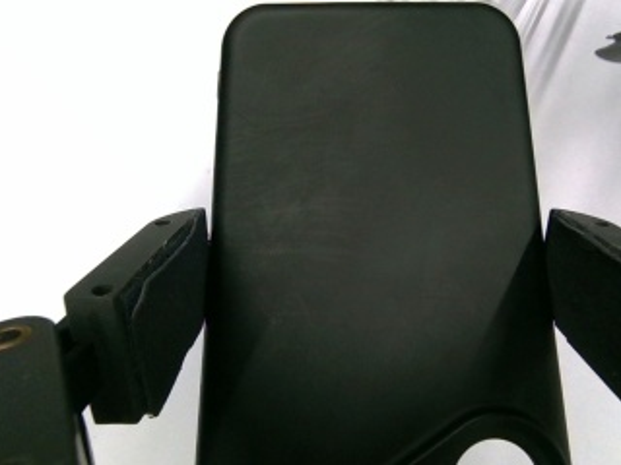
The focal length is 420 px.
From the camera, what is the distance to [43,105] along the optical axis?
249 millimetres

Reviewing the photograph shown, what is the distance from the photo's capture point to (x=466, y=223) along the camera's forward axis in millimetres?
86

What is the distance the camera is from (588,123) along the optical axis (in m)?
0.244

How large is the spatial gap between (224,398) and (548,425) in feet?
0.204

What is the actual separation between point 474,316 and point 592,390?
6.70 inches

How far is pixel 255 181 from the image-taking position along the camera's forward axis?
91 millimetres

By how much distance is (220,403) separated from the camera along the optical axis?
0.081 metres

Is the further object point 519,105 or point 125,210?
point 125,210

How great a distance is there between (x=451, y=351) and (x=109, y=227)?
19.8cm

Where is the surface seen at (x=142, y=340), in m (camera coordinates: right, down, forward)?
(-0.025, 0.016, 0.067)

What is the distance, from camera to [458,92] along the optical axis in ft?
0.305

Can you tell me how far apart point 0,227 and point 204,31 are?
156 mm

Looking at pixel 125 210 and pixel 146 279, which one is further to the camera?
pixel 125 210

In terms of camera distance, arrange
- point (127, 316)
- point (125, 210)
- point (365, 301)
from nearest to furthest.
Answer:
point (127, 316) < point (365, 301) < point (125, 210)

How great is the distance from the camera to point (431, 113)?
0.092 m

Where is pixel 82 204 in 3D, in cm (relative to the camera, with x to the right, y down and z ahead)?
(-11.8, -1.5, 23.1)

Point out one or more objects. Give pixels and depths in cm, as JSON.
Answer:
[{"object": "case", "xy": [371, 194], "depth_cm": 8.8}]

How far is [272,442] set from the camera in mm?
78
